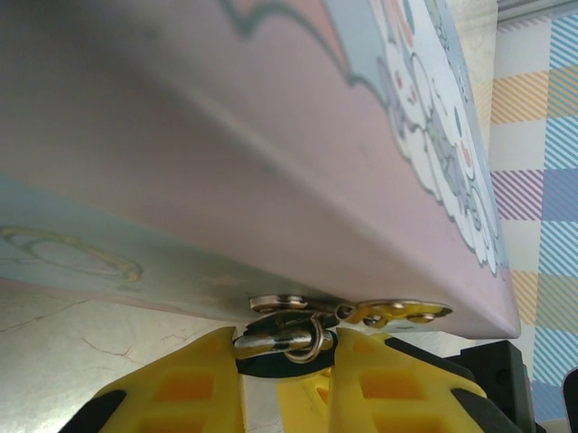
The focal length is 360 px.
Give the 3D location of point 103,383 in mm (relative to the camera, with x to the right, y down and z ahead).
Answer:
(-58, 54, 113)

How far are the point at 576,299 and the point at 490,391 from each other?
0.56 m

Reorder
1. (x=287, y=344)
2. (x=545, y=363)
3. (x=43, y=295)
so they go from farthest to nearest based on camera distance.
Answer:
1. (x=545, y=363)
2. (x=43, y=295)
3. (x=287, y=344)

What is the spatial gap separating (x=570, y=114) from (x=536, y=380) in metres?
0.44

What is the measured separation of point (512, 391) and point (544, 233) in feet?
1.86

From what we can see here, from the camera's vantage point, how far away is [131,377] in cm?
6.7

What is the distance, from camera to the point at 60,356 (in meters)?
0.10

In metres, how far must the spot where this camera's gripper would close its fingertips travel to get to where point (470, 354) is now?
0.11

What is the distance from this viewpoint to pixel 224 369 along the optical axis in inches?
2.76

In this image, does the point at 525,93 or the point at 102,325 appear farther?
the point at 525,93

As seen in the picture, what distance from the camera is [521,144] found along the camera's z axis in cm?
62.2

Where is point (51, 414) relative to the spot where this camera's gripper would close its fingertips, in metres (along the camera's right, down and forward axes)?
(-0.068, 0.022, 0.009)

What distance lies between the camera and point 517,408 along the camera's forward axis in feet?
0.44

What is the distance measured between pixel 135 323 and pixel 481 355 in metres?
0.14

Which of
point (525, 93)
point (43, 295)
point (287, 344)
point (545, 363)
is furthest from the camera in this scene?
point (525, 93)

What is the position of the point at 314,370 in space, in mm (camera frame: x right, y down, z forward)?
(7, 35, 81)

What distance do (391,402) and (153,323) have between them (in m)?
0.09

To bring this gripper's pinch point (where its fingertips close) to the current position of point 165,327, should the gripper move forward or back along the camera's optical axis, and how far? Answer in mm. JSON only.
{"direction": "forward", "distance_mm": 37}

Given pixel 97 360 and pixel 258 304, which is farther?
pixel 97 360

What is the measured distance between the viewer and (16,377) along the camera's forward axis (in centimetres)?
9.5

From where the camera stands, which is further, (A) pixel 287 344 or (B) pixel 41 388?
(B) pixel 41 388

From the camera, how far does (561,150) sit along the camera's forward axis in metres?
0.59

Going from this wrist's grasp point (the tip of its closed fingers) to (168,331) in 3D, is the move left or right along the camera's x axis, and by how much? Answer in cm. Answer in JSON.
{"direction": "left", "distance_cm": 4.4}

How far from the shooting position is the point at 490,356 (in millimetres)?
153

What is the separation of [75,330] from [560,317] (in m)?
0.69

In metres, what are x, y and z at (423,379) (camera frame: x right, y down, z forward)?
(0.026, 0.030, 0.066)

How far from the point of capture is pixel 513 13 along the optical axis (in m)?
0.63
